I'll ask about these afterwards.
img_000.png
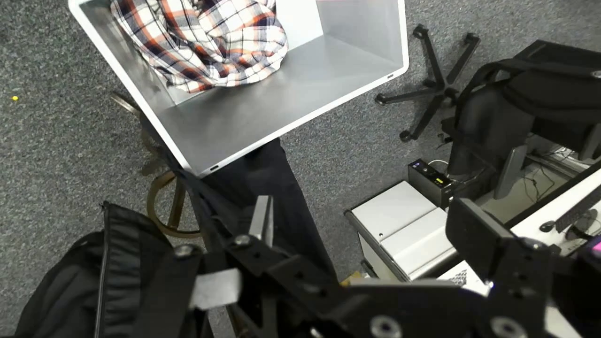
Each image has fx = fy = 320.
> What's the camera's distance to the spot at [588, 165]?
259 centimetres
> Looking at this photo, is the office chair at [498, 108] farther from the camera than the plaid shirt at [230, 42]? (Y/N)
Y
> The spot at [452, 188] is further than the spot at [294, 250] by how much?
146 centimetres
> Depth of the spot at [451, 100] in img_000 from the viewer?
202 centimetres
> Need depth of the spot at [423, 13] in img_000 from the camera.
162 centimetres
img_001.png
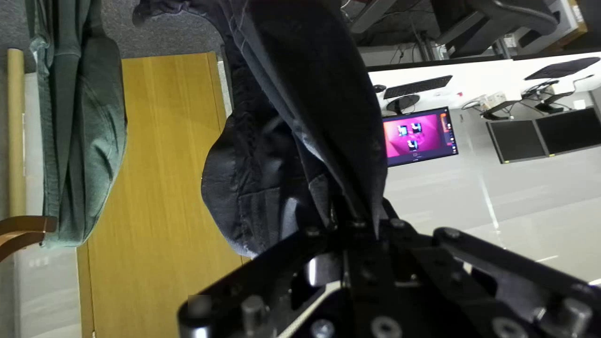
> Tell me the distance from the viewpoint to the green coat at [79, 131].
49 centimetres
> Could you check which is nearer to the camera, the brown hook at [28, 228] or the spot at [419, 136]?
the brown hook at [28, 228]
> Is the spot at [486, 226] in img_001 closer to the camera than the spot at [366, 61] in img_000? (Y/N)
N
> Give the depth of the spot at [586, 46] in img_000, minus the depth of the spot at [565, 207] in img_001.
-52 centimetres
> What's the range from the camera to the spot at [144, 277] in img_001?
204 centimetres
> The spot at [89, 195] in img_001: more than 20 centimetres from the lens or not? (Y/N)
Y
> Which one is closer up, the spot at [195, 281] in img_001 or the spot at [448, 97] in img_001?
the spot at [195, 281] in img_001
